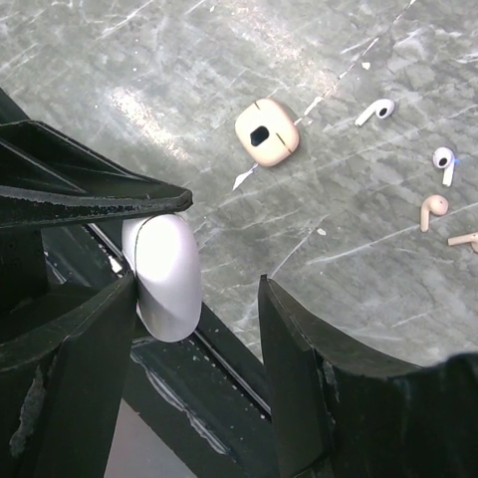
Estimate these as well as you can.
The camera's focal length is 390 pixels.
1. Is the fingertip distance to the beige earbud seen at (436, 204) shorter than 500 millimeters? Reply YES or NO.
YES
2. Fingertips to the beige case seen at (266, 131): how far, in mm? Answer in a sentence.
The beige case lies roughly 214 millimeters from the fingertips.
